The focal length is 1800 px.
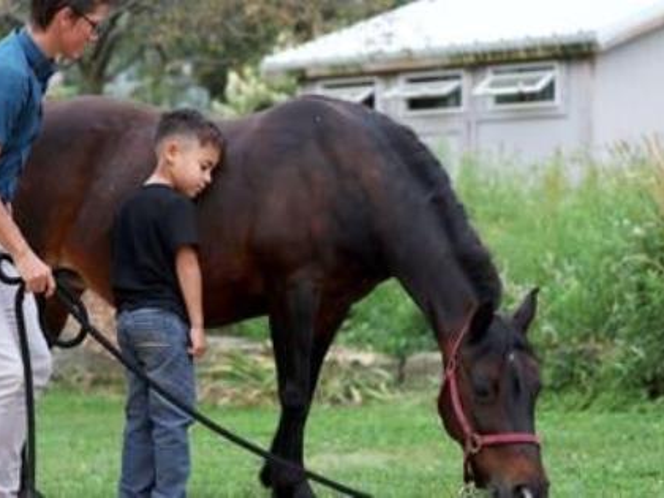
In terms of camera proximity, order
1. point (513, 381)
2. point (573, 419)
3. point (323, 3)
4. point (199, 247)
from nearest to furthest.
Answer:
point (513, 381) → point (199, 247) → point (573, 419) → point (323, 3)

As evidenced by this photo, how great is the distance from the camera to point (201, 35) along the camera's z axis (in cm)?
1644

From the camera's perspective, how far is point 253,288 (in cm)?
727

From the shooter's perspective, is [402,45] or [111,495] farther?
[402,45]

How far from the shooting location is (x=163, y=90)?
2853cm

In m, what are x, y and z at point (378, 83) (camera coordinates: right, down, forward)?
(0.59, -2.08, 22.60)

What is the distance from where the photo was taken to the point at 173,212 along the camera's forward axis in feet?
20.9

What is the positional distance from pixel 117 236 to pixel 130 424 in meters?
0.70

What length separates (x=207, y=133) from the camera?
6.75m

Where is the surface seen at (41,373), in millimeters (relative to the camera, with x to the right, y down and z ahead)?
(-957, 412, 5904)

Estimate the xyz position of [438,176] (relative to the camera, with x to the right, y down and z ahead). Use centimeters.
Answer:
(41, -28, 697)

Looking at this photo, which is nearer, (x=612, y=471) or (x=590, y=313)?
(x=612, y=471)

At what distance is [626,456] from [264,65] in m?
14.9

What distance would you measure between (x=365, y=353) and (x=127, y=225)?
6.20m

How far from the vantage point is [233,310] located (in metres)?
7.40

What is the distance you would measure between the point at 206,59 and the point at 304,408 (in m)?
17.0

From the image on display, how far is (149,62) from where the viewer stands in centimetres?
2890

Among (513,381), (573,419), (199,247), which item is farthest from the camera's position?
(573,419)

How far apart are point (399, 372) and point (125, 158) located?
5099 millimetres

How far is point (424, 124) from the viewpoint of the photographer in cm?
2209

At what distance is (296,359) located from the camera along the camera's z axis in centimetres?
705

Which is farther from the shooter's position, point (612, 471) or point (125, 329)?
point (612, 471)

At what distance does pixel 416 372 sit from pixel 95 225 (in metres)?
5.14
